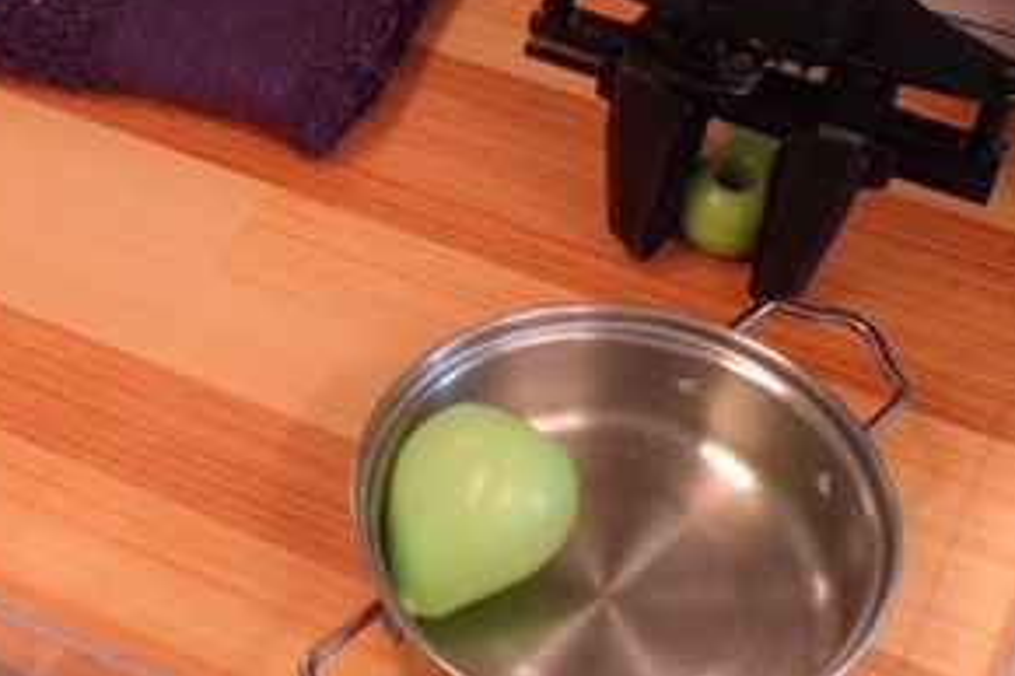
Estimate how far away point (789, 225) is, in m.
0.45
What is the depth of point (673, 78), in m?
0.44
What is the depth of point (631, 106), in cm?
44.8
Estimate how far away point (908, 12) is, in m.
0.43
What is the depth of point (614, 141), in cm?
45.7
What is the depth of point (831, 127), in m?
0.43
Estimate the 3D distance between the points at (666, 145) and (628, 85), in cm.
1.6
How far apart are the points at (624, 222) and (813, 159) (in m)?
0.05
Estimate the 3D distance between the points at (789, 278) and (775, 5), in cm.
6.5
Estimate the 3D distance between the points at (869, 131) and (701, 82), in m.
0.04
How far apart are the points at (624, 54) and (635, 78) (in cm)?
0.6
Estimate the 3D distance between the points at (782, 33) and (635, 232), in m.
0.06
